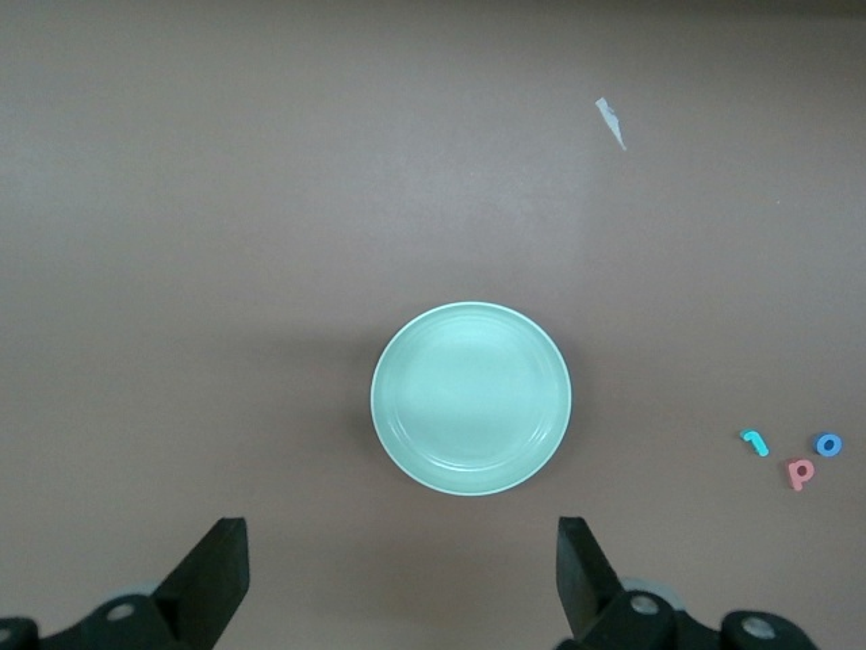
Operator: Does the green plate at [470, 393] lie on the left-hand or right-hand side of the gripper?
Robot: right
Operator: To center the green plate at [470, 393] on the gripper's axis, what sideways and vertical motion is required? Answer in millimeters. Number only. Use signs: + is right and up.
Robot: [43, -34]
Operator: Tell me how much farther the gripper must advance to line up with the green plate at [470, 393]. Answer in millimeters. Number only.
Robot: 370
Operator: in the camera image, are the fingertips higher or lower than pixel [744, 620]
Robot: higher
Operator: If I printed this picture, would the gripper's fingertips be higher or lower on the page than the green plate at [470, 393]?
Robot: lower
